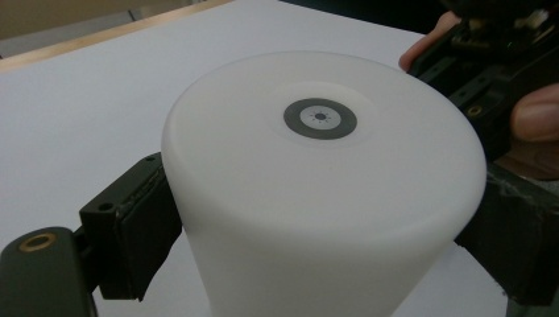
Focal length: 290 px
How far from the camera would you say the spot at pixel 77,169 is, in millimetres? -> 223mm
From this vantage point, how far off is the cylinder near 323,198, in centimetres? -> 5.3cm
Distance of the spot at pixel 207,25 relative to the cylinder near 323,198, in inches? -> 18.2in
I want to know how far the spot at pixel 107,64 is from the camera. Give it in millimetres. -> 349mm
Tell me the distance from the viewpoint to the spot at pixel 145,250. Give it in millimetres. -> 75mm
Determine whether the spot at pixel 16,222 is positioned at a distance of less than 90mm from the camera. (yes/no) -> No
